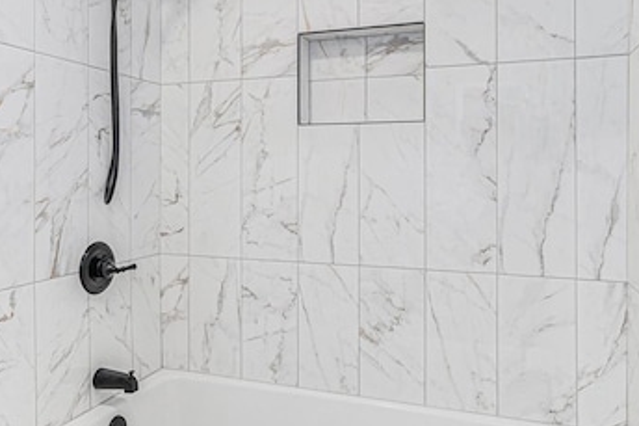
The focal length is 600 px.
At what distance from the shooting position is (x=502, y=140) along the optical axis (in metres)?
1.68

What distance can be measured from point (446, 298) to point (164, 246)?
96 cm

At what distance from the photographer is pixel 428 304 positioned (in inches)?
69.7

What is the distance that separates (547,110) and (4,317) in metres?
1.49

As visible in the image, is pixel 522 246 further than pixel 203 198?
No

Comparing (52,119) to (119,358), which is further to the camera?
(119,358)

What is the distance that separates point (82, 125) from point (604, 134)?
143 centimetres

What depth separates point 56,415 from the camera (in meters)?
1.59

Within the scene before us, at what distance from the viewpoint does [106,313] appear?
1.78m

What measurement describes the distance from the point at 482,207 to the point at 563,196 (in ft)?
0.70

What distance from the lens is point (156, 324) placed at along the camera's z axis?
2.05 metres

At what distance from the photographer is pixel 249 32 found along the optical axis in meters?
1.90

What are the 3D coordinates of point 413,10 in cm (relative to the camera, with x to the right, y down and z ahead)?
(27, -59, 173)

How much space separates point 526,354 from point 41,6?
63.0 inches

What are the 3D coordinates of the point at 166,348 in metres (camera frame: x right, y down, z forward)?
(-0.54, 0.47, 2.08)

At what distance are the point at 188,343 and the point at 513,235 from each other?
1.12m

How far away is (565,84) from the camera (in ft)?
5.33

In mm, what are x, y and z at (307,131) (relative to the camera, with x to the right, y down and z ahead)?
(-40, -258, 1858)

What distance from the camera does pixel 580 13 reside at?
1598mm

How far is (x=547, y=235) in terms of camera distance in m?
1.66

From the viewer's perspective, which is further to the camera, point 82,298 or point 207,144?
point 207,144
